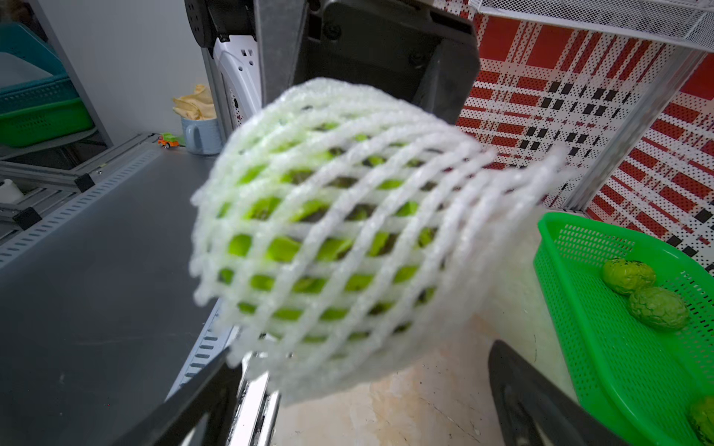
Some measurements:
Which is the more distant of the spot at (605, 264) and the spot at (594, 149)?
The spot at (594, 149)
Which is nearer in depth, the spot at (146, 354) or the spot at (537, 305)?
The spot at (146, 354)
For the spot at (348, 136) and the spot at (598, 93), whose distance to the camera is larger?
The spot at (598, 93)
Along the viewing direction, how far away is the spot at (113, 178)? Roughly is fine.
0.57 metres
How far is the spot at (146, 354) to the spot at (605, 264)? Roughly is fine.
0.80 metres
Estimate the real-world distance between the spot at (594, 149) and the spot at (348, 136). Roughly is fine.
0.90 metres
